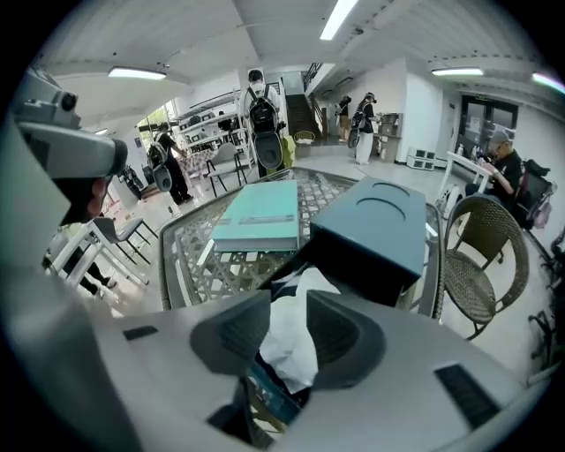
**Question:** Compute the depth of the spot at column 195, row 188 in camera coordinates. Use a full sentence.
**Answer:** The camera's distance to the spot at column 195, row 188 comes out to 278.1cm.

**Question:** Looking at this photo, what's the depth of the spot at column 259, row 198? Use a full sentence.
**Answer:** Measured from the camera, the spot at column 259, row 198 is 33.0cm away.

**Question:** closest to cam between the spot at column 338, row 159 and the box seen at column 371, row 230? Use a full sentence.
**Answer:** Depth-wise, of the spot at column 338, row 159 and the box seen at column 371, row 230, the nearer is the box seen at column 371, row 230.

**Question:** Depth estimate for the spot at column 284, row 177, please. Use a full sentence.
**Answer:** The range from the camera to the spot at column 284, row 177 is 55.9cm.

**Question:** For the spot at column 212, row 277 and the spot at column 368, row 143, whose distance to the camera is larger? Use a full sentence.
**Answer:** Comparing the spot at column 212, row 277 with the spot at column 368, row 143, the object at greater depth is the spot at column 368, row 143.

